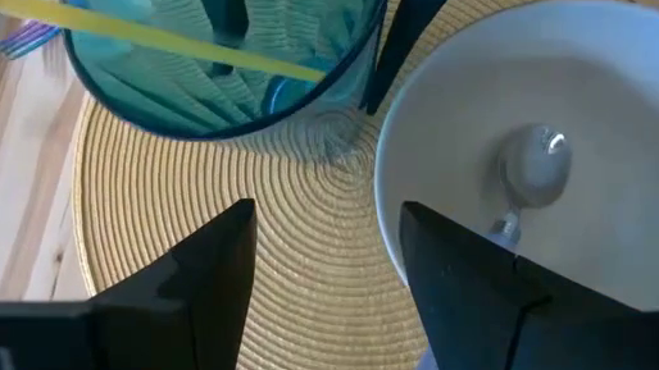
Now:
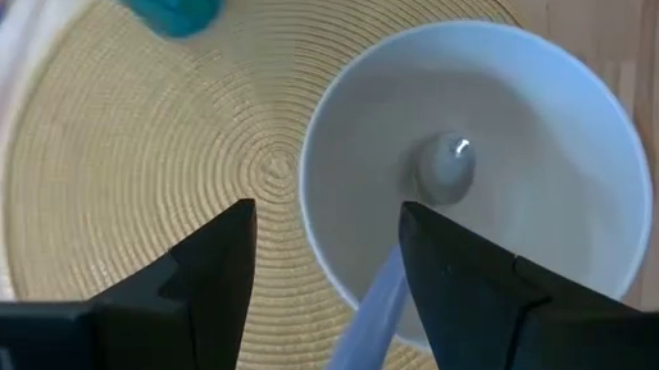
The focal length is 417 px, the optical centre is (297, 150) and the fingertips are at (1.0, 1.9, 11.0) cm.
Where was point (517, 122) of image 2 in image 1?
[622, 108]
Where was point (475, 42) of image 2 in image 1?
[567, 23]
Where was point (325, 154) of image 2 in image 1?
[400, 154]
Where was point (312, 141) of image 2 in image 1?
[386, 139]
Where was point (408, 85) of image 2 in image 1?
[493, 76]
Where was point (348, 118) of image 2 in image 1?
[425, 114]
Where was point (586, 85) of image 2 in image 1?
out of view
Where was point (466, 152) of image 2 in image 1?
[560, 148]
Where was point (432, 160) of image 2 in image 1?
[520, 158]
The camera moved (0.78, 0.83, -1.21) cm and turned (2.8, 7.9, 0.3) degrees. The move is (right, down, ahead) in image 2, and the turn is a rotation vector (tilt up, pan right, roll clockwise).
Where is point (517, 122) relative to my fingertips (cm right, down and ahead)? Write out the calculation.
Match in image 1: (622, 108)
Lens distortion: small, but the point shifts too little to triangulate reliably
Estimated depth ≈ 24.1 cm
Right of the camera = (x - centre x) · depth / focal length = (517 - 297) · 24.1 / 417 = 12.7 cm
Down from the camera = (y - centre y) · depth / focal length = (122 - 150) · 24.1 / 417 = -1.6 cm
From the fingertips = (right, down, depth) - fingertips = (12.7, -1.6, 24.1) - (1.0, 1.9, 11.0) = (11.7, -3.5, 13.1) cm
Would closing now pinch that exact spot? no
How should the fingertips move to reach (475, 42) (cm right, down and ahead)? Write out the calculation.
Match in image 1: (567, 23)
Lens distortion: too large to triangulate
Estimated depth ≈ 20.9 cm
Right of the camera = (x - centre x) · depth / focal length = (475 - 297) · 20.9 / 417 = 8.9 cm
Down from the camera = (y - centre y) · depth / focal length = (42 - 150) · 20.9 / 417 = -5.4 cm
From the fingertips = (right, down, depth) - fingertips = (8.9, -5.4, 20.9) - (1.0, 1.9, 11.0) = (7.9, -7.3, 9.9) cm
Would closing now pinch that exact spot? no
